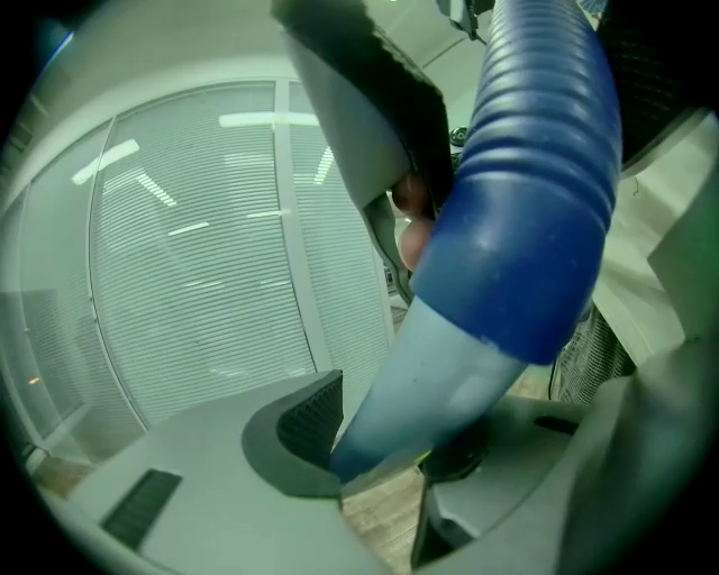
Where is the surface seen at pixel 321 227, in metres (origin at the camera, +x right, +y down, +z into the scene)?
(-0.235, -0.336, 0.892)

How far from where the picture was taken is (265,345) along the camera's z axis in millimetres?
783

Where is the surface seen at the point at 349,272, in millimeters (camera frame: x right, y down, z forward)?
(-84, -92, 985)

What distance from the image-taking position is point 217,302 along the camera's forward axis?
666mm

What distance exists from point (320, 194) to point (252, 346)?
35.43 inches

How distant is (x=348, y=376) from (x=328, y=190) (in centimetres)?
115.4

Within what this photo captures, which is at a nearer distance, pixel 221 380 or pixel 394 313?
pixel 221 380

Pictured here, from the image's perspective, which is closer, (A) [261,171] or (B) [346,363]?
(A) [261,171]

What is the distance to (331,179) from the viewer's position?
0.894 m

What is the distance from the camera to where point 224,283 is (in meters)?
0.679

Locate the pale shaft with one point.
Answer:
[449, 370]

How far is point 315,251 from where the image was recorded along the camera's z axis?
88.4cm

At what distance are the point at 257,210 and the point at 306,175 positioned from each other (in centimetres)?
33.3

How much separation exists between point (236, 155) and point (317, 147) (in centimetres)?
46.5

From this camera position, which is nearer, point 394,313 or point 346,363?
point 346,363

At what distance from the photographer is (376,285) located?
1.077 m

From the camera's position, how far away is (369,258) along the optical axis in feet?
3.414

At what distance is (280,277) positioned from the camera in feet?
2.645
